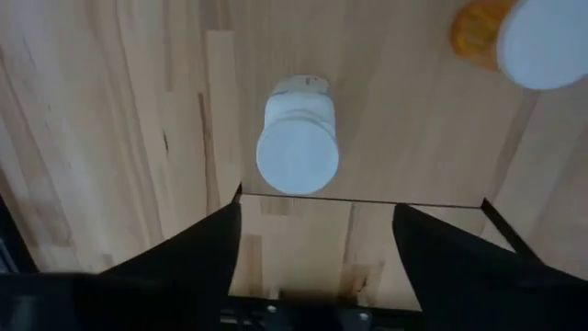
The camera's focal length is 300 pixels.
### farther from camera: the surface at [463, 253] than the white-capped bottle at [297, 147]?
no

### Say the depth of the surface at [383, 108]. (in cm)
It's about 21.0 cm away.

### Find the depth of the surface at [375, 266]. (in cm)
About 33.7 cm from the camera.

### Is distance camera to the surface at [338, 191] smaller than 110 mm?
no

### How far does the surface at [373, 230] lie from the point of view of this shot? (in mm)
It's 315 mm away.

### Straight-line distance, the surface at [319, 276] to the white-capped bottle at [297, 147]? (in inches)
Somewhere around 10.0 in.

